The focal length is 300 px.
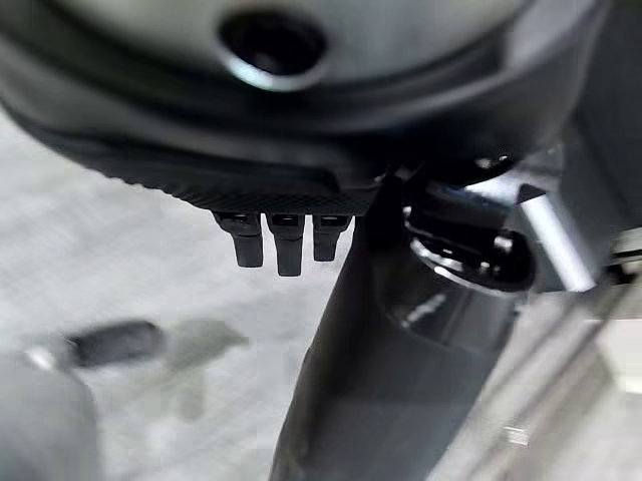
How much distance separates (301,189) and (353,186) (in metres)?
0.01

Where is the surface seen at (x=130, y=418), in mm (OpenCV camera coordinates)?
(-334, 271, 496)

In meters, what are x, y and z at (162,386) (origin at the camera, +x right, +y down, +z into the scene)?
(-0.294, 0.227, 0.516)

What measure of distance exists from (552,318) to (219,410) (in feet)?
2.82

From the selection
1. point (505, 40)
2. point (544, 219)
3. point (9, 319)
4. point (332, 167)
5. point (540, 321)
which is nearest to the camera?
point (505, 40)

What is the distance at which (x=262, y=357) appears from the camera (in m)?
0.57

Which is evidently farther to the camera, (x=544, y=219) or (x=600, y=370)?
(x=600, y=370)

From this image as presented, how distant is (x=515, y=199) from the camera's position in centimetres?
6.4

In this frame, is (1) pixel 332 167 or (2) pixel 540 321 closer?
(1) pixel 332 167

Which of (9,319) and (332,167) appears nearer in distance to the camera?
(332,167)

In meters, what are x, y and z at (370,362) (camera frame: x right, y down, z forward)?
(0.008, 0.026, 0.071)

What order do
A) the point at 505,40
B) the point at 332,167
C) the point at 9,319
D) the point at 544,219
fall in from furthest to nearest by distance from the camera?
the point at 544,219
the point at 9,319
the point at 332,167
the point at 505,40

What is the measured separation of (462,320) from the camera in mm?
62

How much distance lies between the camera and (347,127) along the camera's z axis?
54 millimetres

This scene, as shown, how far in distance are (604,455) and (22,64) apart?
4.264ft

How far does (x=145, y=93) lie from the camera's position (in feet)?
0.16

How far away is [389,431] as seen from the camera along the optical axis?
72 millimetres

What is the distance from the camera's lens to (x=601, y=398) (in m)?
0.87

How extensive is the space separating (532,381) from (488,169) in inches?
37.08

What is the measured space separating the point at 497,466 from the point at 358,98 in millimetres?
945

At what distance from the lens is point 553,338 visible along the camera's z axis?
83.1cm

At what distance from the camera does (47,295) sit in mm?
483

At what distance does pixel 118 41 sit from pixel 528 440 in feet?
3.35
